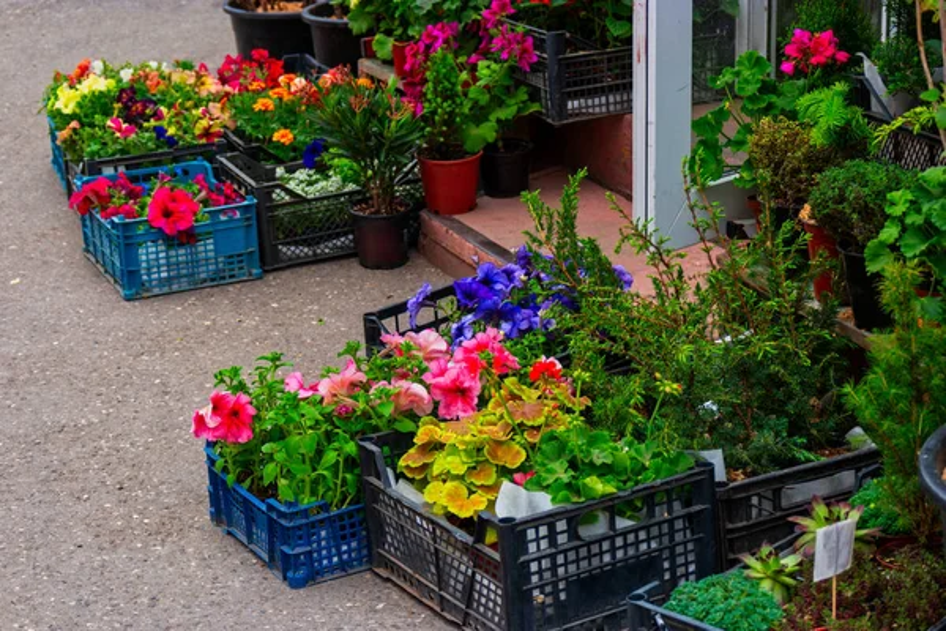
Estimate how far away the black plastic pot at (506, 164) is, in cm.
773.4
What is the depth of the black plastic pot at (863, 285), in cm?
498.4
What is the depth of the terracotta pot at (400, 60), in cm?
825.0
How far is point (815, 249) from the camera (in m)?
5.21
